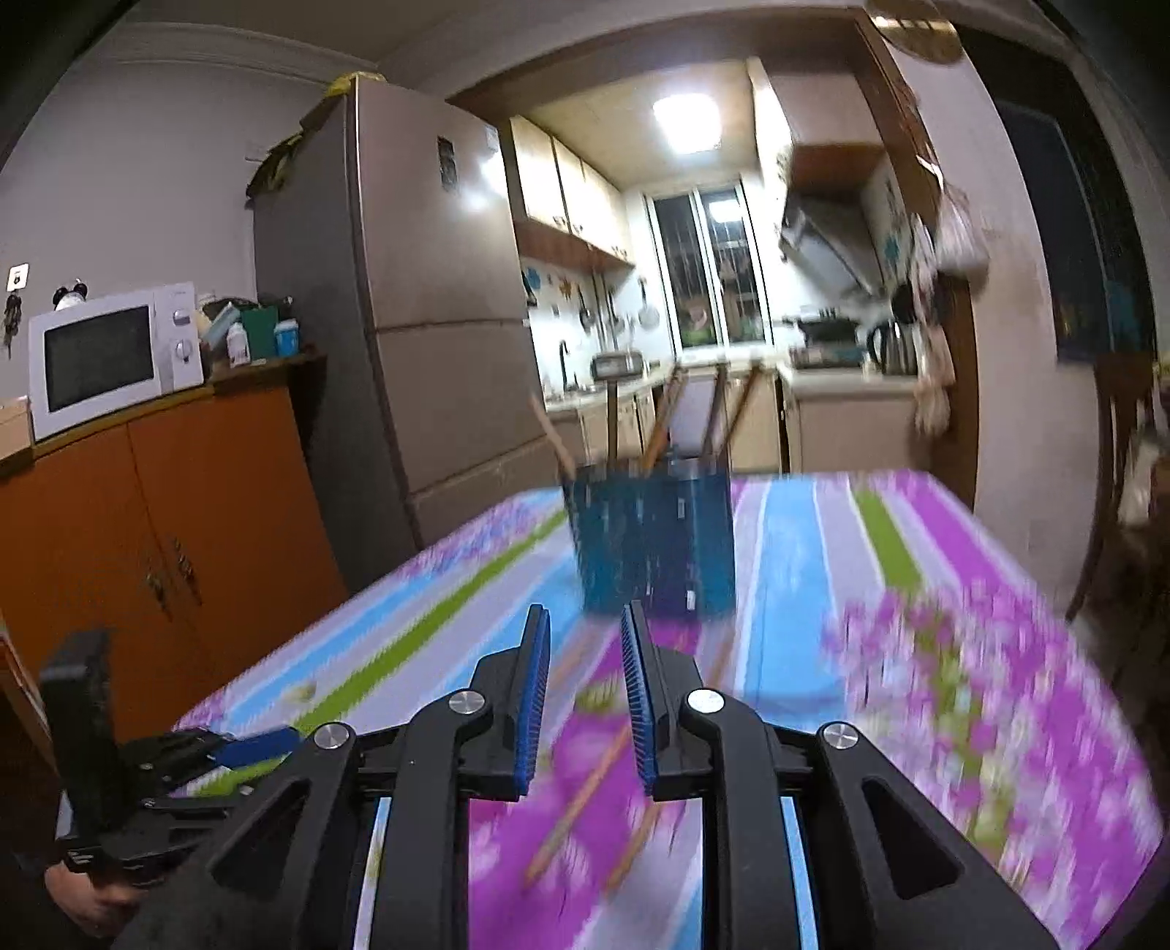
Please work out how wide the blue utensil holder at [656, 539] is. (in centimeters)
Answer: 13.7 cm.
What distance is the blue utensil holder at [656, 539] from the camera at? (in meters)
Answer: 0.359 m.
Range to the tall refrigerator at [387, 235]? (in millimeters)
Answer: 772 mm.
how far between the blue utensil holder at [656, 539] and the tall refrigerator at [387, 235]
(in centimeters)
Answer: 85.9 cm.
